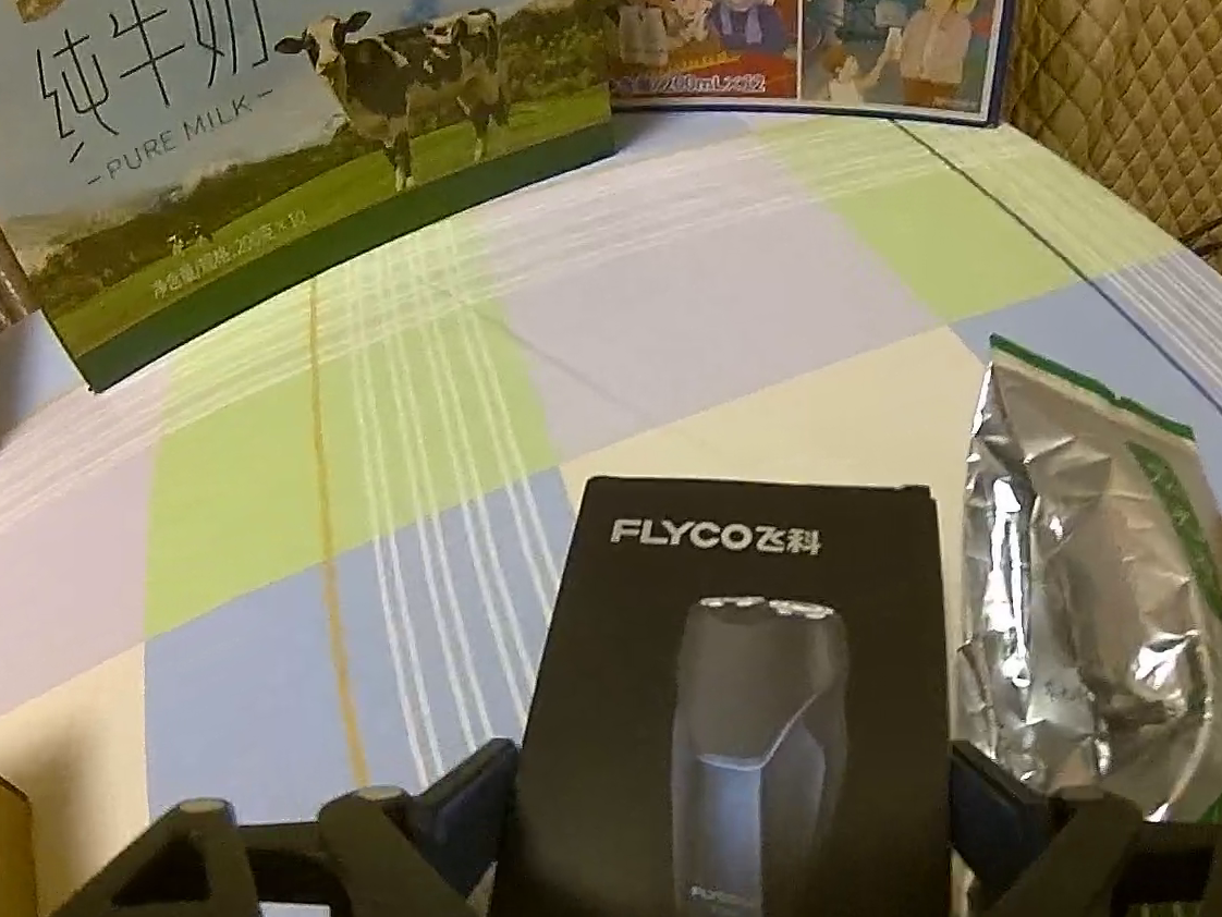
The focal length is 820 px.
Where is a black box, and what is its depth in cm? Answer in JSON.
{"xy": [733, 767], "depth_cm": 13.9}
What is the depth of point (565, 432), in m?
0.249
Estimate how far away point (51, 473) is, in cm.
24.8
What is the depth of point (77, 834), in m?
0.166
